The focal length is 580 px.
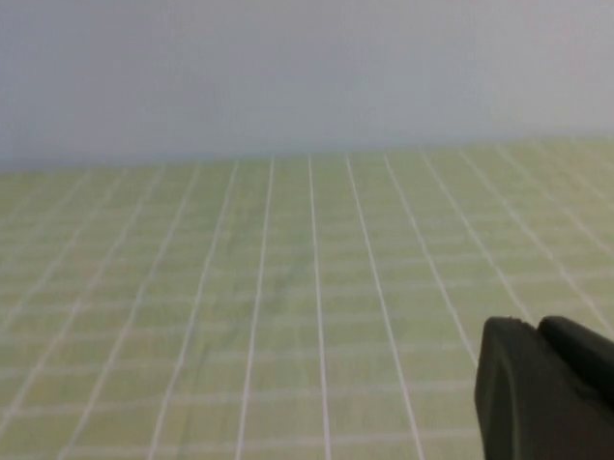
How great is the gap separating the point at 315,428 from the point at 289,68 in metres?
0.496

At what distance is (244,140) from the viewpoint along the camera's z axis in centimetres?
76.4

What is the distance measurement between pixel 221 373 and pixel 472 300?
0.192 metres

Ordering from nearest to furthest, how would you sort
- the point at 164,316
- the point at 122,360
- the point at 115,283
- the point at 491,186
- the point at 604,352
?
1. the point at 604,352
2. the point at 122,360
3. the point at 164,316
4. the point at 115,283
5. the point at 491,186

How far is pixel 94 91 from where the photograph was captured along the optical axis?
2.389ft

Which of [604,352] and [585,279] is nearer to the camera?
[604,352]

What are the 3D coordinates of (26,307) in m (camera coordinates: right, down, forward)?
(-0.225, 0.063, 0.471)

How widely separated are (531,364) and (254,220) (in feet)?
1.698

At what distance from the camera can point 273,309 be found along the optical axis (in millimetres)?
444

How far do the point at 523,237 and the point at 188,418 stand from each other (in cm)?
33.5

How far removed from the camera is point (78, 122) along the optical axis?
0.748 m

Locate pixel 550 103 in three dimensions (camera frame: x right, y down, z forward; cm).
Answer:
(30.6, -15.9, 74.5)

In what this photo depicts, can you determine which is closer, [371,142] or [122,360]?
[122,360]

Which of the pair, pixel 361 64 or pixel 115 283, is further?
pixel 361 64

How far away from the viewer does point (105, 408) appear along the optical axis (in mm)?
358

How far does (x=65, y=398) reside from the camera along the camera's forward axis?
36.8 centimetres

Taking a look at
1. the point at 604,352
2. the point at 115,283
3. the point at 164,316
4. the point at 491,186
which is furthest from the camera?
the point at 491,186

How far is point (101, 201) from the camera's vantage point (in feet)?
2.191

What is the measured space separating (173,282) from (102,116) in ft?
1.141

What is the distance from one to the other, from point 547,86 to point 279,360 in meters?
0.538

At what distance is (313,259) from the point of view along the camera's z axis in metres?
0.512

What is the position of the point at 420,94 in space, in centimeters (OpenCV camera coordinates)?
(14.1, -17.0, 73.7)

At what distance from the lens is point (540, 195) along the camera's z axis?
604 mm
